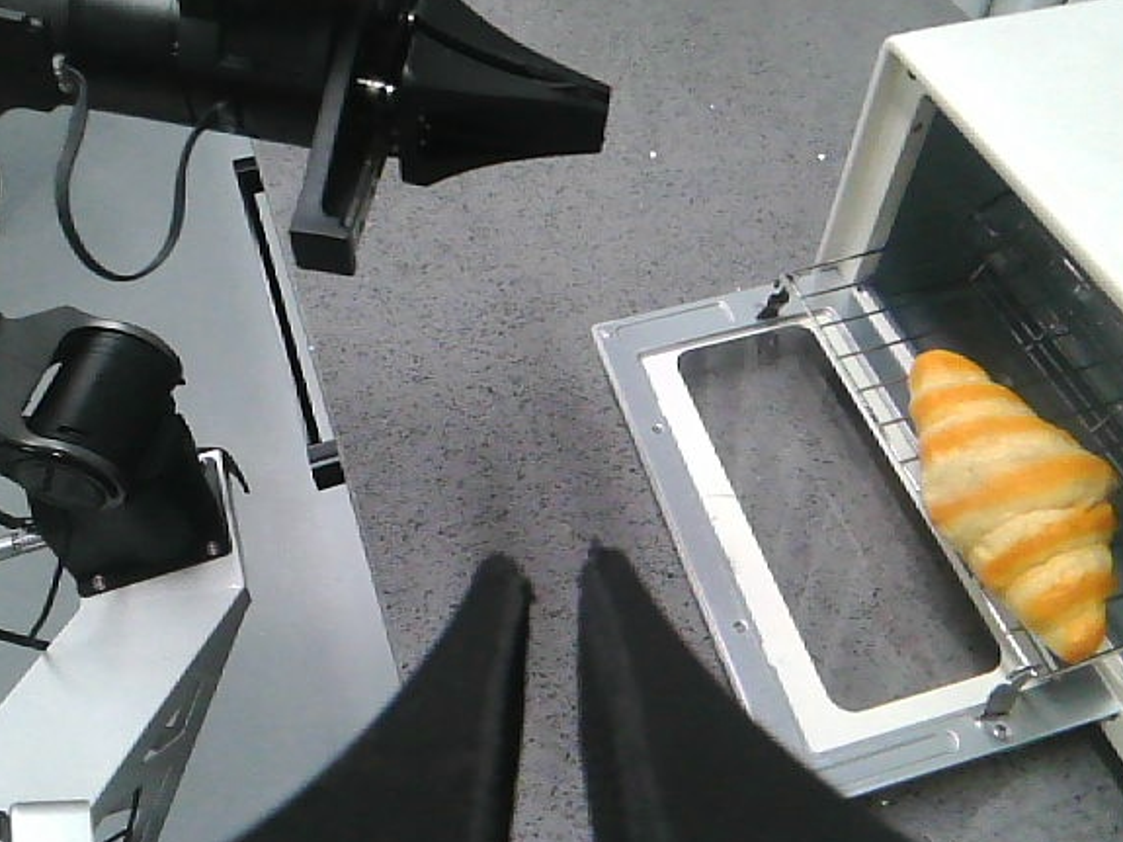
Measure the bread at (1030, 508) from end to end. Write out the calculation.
True size ≈ 12.2 cm
Endpoints: (911, 388), (1112, 590)
Size in pixels = √((1112 - 911)² + (590 - 388)²) = 285 px
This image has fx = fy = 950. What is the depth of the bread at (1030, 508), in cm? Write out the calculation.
Distance = focal length · true size / size in pixels = 950 · 12.2 / 285 = 40.7 cm
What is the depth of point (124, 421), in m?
0.522
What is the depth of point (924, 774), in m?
0.412
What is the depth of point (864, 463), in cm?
55.4
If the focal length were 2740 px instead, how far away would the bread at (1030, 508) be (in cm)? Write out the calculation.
Distance = focal length · true size / size in pixels = 2740 · 12.2 / 285 = 117.3 cm
